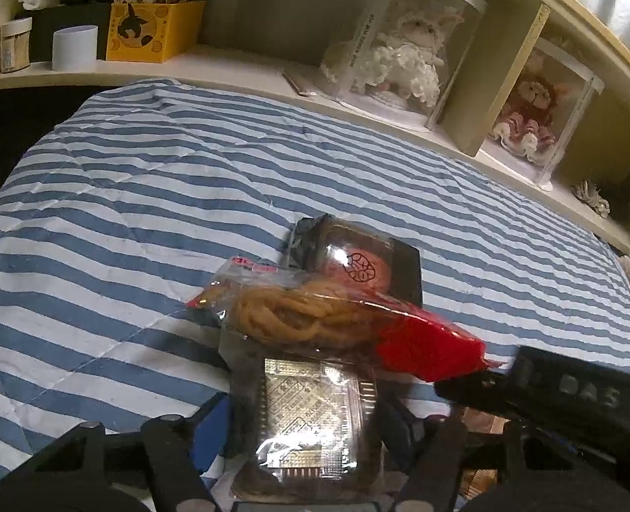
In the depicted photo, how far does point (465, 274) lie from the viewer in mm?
288

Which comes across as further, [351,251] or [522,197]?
[522,197]

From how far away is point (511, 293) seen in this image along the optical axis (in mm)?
298

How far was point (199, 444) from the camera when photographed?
0.092 m

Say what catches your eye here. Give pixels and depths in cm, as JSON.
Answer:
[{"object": "striped bedspread", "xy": [107, 231], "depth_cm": 18.9}, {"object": "yellow box", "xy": [147, 32], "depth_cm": 39.7}, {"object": "orange round", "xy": [358, 263], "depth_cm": 20.8}]

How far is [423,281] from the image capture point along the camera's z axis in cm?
26.2

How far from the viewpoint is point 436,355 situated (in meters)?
0.141

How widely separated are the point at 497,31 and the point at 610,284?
0.380m

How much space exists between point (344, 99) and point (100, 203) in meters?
0.345

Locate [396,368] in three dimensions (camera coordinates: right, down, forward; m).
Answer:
(0.034, 0.046, 0.146)

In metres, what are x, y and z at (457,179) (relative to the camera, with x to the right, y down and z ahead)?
(0.164, -0.093, 0.405)

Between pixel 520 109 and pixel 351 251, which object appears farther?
pixel 520 109

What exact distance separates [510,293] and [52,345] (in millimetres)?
336

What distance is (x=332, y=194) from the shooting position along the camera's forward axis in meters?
0.294

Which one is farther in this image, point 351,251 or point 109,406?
point 351,251

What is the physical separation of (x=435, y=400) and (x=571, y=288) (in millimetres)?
284

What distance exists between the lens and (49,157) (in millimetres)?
230

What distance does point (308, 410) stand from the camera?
133 millimetres
